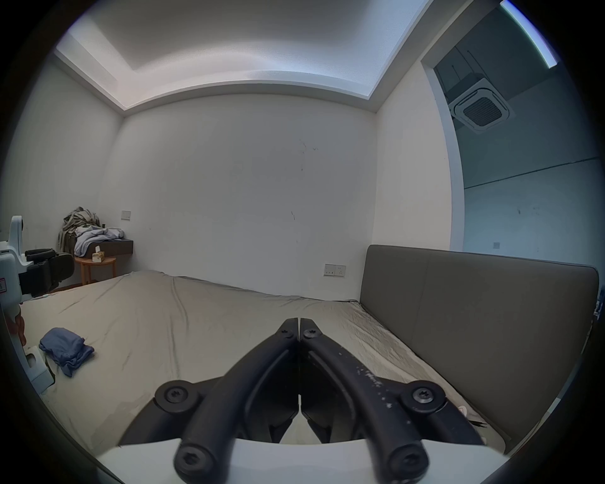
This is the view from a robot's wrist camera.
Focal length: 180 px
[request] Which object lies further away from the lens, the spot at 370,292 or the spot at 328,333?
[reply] The spot at 370,292.
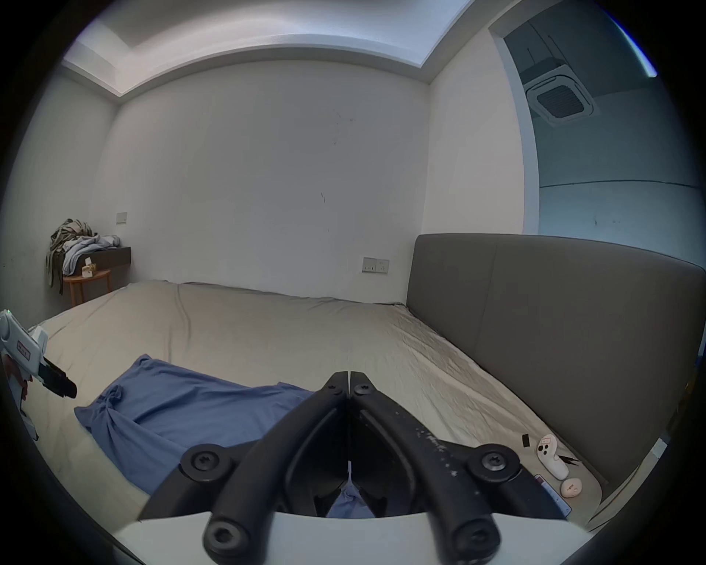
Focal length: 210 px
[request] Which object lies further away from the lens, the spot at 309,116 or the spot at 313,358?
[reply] The spot at 309,116.
